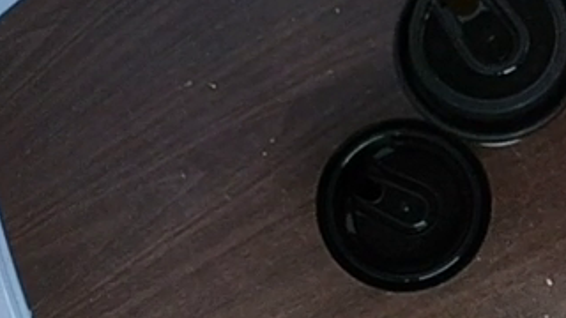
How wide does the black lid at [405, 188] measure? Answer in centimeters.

About 8.8 cm.

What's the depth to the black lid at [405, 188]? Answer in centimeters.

Its depth is about 31.5 cm.

